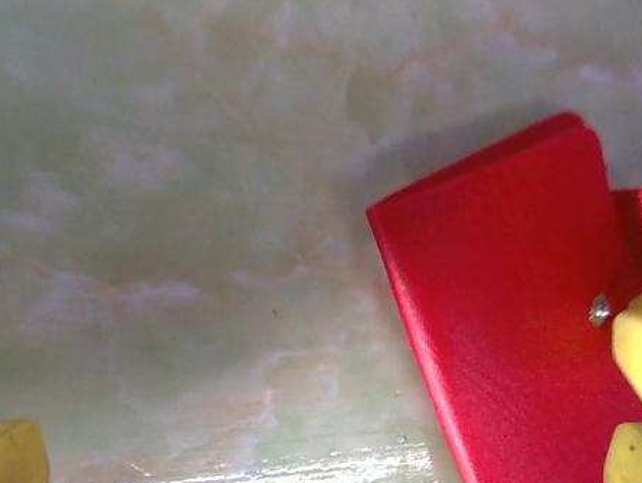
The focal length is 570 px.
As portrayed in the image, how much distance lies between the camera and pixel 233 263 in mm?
144

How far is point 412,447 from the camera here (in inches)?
6.43

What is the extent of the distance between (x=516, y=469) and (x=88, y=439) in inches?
4.46

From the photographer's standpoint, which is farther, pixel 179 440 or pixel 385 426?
pixel 385 426

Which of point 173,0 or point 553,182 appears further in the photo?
point 553,182

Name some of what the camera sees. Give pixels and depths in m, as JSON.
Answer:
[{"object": "table", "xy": [146, 182], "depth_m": 0.136}]

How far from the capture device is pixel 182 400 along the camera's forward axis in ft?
0.460

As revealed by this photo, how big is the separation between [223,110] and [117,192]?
0.033m

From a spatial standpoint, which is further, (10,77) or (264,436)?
(264,436)

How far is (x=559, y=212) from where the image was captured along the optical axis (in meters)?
0.160

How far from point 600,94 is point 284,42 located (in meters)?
0.110

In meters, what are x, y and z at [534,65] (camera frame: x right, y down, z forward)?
(0.067, -0.055, 0.177)

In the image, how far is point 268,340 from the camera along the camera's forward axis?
0.148 m

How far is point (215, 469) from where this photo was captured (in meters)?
0.143

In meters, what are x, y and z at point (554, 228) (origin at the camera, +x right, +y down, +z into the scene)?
(0.066, -0.004, 0.159)

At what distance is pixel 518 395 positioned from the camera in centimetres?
15.6

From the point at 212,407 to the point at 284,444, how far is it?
0.022 metres

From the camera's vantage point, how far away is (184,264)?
0.459 ft
